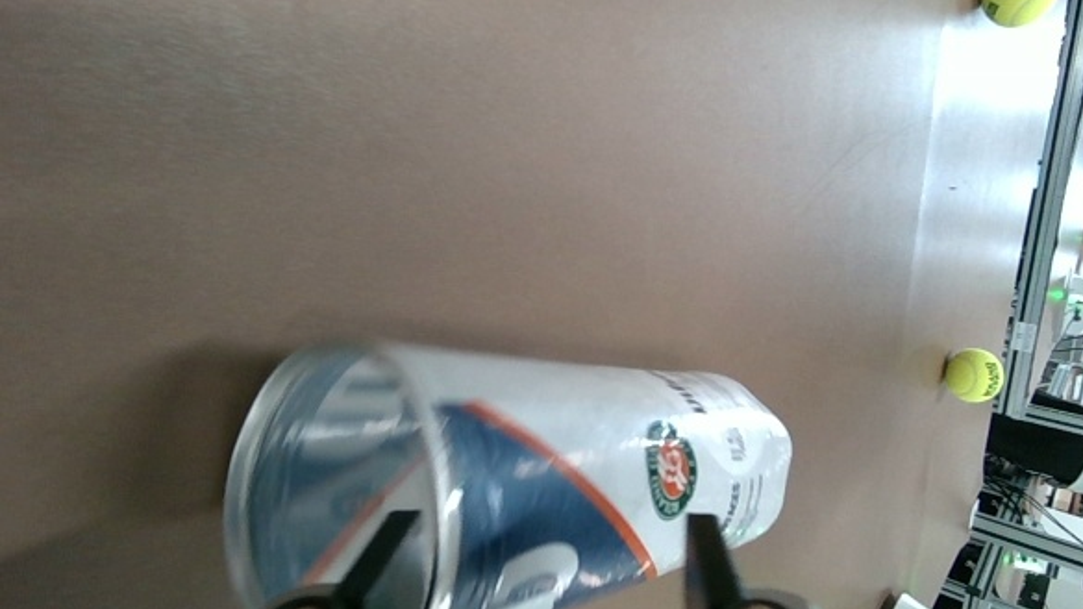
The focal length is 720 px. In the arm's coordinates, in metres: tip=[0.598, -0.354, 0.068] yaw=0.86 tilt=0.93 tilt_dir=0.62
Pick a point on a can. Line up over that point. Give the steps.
Can: pixel (552, 478)
Where the gripper would land: (541, 567)
Gap right in the picture ≈ 0.008 m
Gap up in the picture ≈ 0.018 m
Picture right, in the arm's axes = (cos(yaw), sin(yaw)) = (cos(0.86), sin(0.86)) = (0.652, 0.758)
Picture up, in the arm's axes = (-sin(yaw), cos(yaw)) = (-0.758, 0.652)
Move = gap right × picture right + gap up × picture up = 0.008 × (0.652, 0.758) + 0.018 × (-0.758, 0.652) = (-0.008, 0.018) m
Target = tip + move = (0.598, -0.354) + (-0.008, 0.018) = (0.590, -0.336) m
Length of the move = √((-0.008)² + 0.018²) = 0.01970 m
Lined up before the move (within 0.02 m)? 0.01970 < 0.02, so yes
